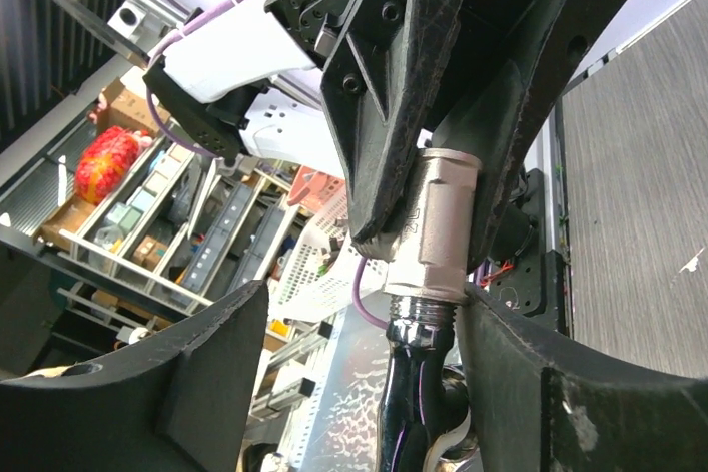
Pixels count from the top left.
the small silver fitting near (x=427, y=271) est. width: 2 centimeters.
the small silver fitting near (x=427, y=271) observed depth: 11 centimeters.
